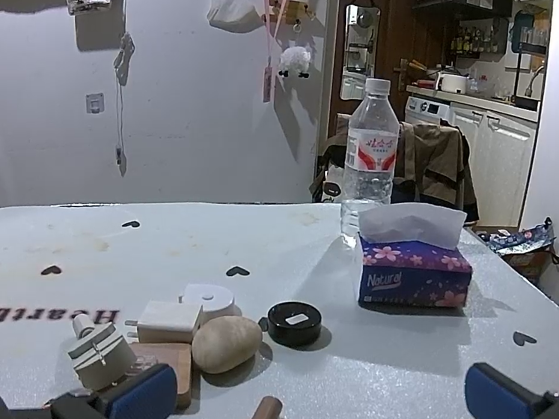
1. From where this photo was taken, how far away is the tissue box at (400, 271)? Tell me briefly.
The tissue box at (400, 271) is at a depth of 447 mm.
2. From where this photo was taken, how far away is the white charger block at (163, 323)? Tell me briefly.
The white charger block at (163, 323) is at a depth of 355 mm.
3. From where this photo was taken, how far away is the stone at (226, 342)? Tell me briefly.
The stone at (226, 342) is at a depth of 342 mm.
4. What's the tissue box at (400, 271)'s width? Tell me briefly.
The breadth of the tissue box at (400, 271) is about 68 mm.
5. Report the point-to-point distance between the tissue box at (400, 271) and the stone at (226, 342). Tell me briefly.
The Euclidean distance from the tissue box at (400, 271) to the stone at (226, 342) measures 193 mm.
